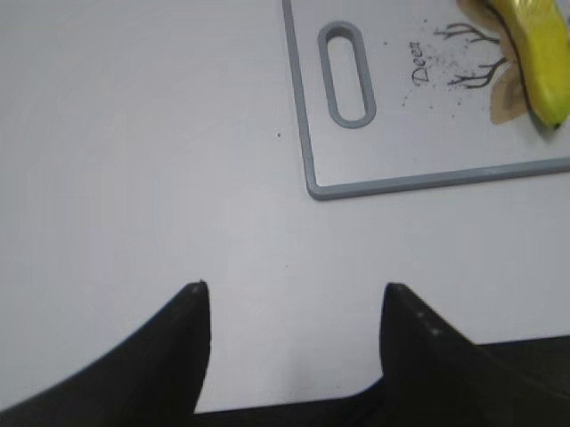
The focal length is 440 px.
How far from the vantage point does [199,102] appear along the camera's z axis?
0.393m

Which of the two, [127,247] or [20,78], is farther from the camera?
[20,78]

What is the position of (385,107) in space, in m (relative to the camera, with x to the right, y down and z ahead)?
(0.083, -0.080, 0.376)

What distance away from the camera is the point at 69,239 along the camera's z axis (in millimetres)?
352

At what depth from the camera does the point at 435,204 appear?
1.150ft

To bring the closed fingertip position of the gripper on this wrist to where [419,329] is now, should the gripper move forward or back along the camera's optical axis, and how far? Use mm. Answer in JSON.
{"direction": "back", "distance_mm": 28}

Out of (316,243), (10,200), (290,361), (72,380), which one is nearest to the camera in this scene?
(72,380)

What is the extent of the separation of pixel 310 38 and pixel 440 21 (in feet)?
0.394

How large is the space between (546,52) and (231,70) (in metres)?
0.264

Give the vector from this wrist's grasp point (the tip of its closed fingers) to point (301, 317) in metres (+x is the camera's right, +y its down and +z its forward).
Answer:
(0.008, 0.054, 0.202)

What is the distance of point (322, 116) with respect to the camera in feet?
1.236

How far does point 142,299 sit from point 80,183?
116 mm

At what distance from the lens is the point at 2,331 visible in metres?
0.328

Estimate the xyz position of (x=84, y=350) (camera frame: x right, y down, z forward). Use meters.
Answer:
(-0.148, 0.109, 0.320)

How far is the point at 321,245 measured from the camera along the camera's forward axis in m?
0.342

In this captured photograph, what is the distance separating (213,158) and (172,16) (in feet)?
0.528

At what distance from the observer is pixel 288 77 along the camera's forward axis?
1.304 feet

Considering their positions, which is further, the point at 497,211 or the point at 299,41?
the point at 299,41

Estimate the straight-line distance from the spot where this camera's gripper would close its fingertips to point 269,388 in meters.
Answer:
0.211

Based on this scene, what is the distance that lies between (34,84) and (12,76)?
0.025 meters

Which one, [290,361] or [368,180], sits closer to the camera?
[290,361]

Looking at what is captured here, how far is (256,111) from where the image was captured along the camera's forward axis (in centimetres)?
38.7

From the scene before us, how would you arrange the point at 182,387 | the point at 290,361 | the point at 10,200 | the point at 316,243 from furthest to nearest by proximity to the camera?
the point at 10,200 → the point at 316,243 → the point at 290,361 → the point at 182,387

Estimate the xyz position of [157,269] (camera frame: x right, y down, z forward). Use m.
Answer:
(-0.101, 0.054, 0.340)

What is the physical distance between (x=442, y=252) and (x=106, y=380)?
0.302 metres

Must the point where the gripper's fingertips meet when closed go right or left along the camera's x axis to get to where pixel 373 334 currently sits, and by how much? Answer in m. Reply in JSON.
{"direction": "right", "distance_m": 0.059}

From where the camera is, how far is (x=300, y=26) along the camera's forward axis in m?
0.411
